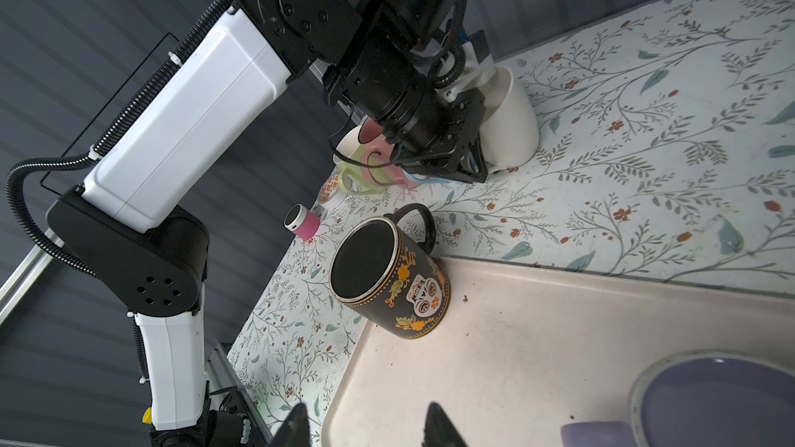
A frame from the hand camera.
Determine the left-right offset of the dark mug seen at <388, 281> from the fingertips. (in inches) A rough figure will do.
Right by 1in.
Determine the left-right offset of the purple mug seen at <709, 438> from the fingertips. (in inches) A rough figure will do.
Right by 6in.
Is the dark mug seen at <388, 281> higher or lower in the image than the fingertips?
Higher.
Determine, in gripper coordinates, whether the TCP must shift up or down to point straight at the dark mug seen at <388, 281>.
Down.
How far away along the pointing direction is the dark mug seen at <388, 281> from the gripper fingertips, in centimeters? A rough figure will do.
Around 18cm.
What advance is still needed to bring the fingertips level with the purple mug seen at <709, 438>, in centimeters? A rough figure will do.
Around 2cm.
